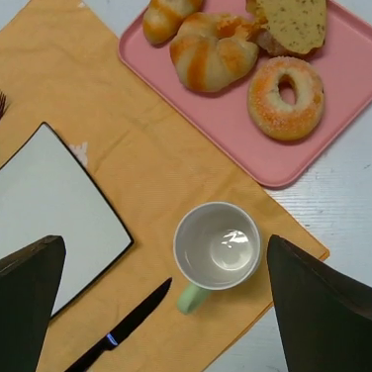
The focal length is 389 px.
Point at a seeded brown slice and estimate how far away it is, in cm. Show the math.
Location: (289, 3)
Edges: (249, 12), (325, 5)
Size in pixels = sqrt((325 - 249)^2 + (12 - 5)^2) = 76 px
True size ≈ 8.8 cm
Depth = focal length * true size / size in pixels = 389 * 8.8 / 76 = 45.0 cm
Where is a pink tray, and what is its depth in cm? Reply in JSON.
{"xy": [360, 58], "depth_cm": 44.7}
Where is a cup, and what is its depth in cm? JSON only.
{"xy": [218, 245], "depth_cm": 44.9}
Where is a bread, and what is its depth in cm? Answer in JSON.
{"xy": [213, 50], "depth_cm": 44.8}
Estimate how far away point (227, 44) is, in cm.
45.0
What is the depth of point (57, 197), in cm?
51.4
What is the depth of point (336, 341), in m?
0.088
